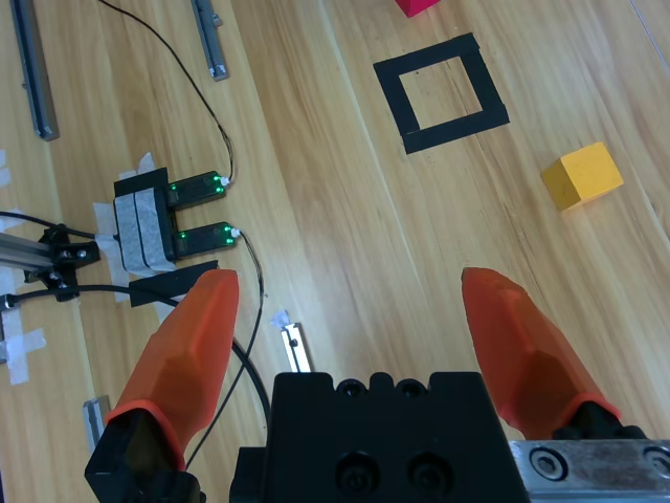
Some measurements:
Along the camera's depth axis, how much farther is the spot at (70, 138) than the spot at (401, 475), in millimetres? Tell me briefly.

Close to 357 mm.

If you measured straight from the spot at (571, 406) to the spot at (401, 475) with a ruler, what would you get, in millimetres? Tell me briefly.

~50 mm

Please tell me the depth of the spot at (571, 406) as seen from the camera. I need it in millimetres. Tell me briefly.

91 mm, roughly.

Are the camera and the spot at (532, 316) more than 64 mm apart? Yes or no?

Yes.

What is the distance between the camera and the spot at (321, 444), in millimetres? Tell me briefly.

69 mm.

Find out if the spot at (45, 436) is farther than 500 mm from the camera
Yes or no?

No.

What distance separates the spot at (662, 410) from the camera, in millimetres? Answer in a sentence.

It's about 335 mm away.

